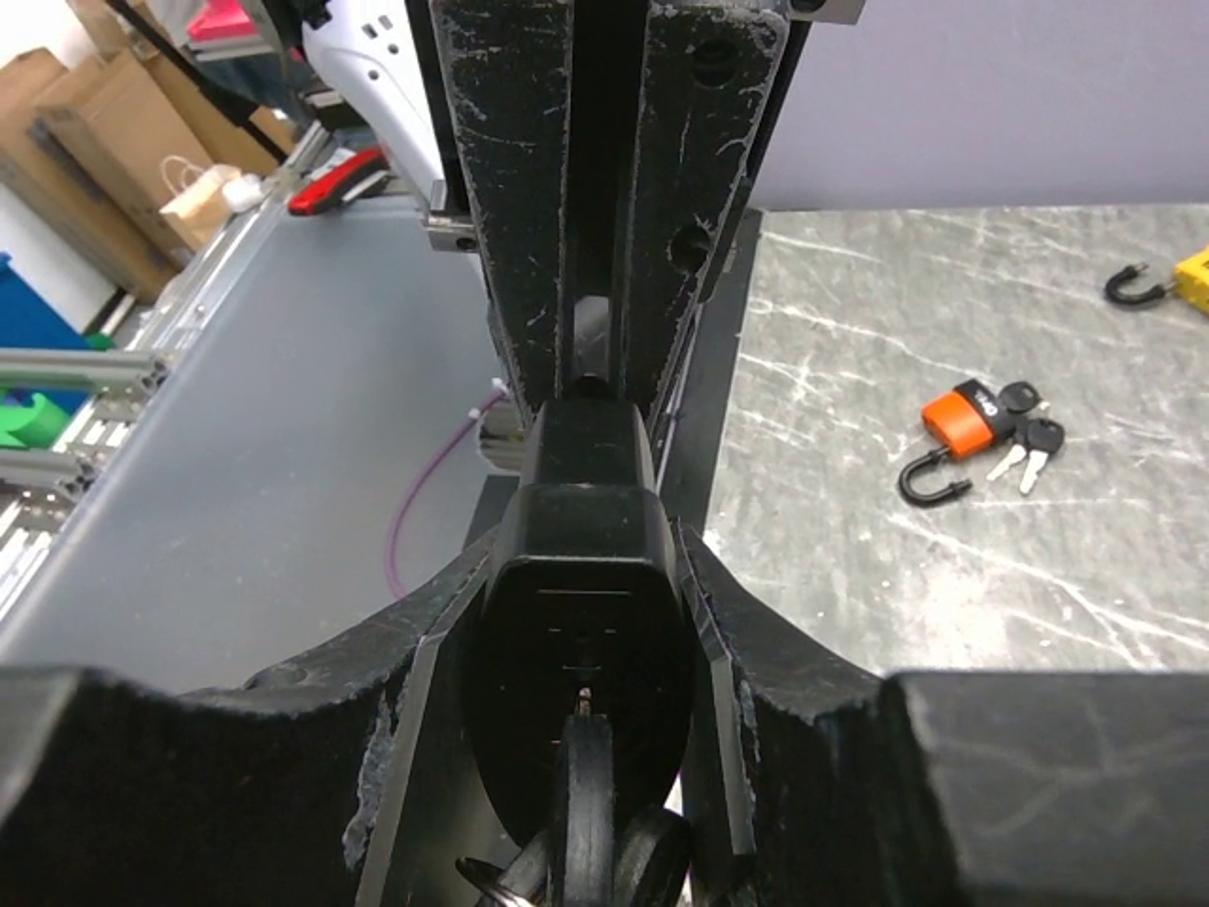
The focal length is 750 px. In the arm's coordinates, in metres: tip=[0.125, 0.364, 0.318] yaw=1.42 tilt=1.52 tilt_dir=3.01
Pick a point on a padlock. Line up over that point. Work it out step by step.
Padlock: pixel (968, 420)
Where the gripper would land: (592, 541)
Offset right in the picture ≈ 0.168 m
Offset up in the picture ≈ 0.233 m
Picture right, in the arm's axes = (cos(yaw), sin(yaw)) = (cos(1.42), sin(1.42)) = (0.150, 0.989)
Picture up, in the arm's axes = (-sin(yaw), cos(yaw)) = (-0.989, 0.150)
Move = offset right × picture right + offset up × picture up = 0.168 × (0.150, 0.989) + 0.233 × (-0.989, 0.150) = (-0.205, 0.201) m
New position = tip + move = (0.125, 0.364) + (-0.205, 0.201) = (-0.080, 0.565) m
Distance to move = √((-0.205)² + 0.201²) = 0.287 m
Lined up to begin with (within 0.02 m)? 0.287 ≥ 0.02, so no
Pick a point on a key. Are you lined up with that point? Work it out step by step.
Key: pixel (1043, 435)
Where the gripper would land: (592, 541)
Offset right in the picture ≈ 0.213 m
Offset up in the picture ≈ 0.221 m
Picture right, in the arm's axes = (cos(yaw), sin(yaw)) = (cos(1.42), sin(1.42)) = (0.150, 0.989)
Picture up, in the arm's axes = (-sin(yaw), cos(yaw)) = (-0.989, 0.150)
Move = offset right × picture right + offset up × picture up = 0.213 × (0.150, 0.989) + 0.221 × (-0.989, 0.150) = (-0.187, 0.244) m
New position = tip + move = (0.125, 0.364) + (-0.187, 0.244) = (-0.062, 0.608) m
Distance to move = √((-0.187)² + 0.244²) = 0.307 m
Lined up (within 0.02 m)? 0.307 ≥ 0.02, so no
